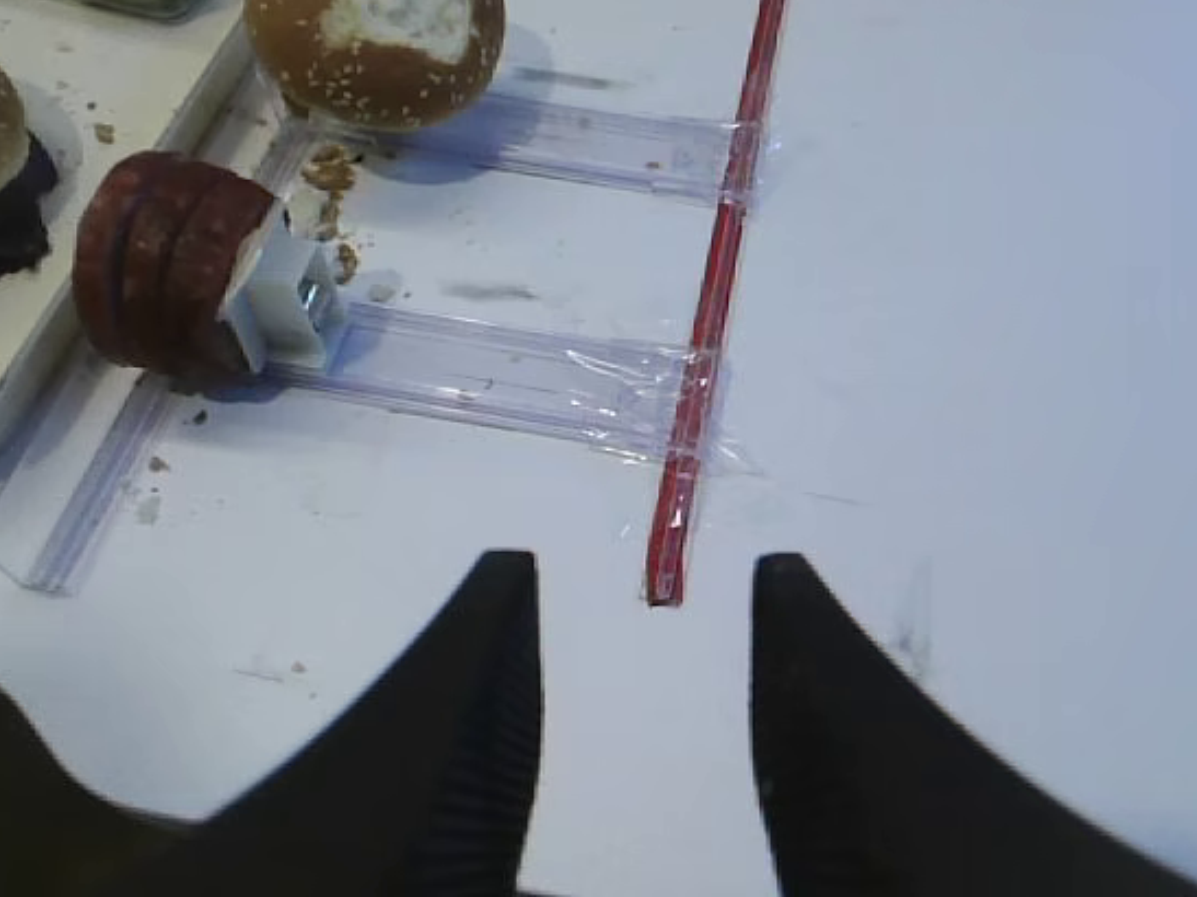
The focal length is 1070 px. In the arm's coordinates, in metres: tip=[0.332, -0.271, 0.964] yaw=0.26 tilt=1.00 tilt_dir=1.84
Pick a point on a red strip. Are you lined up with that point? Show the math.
Red strip: pixel (712, 318)
Going straight down, the gripper lands at: (650, 886)
Error right in the image ≈ 0.021 m
Error up in the image ≈ 0.170 m
Image right, in the arm's axes = (cos(yaw), sin(yaw)) = (cos(0.26), sin(0.26)) = (0.966, 0.257)
Image up, in the arm's axes = (-sin(yaw), cos(yaw)) = (-0.257, 0.966)
Move = error right · image right + error up · image up = 0.021 · (0.966, 0.257) + 0.170 · (-0.257, 0.966) = (-0.023, 0.170) m
Target = tip + move = (0.332, -0.271) + (-0.023, 0.170) = (0.309, -0.101) m
Distance to move = √((-0.023)² + 0.170²) = 0.172 m
Lined up (within 0.02 m)? 0.172 ≥ 0.02, so no
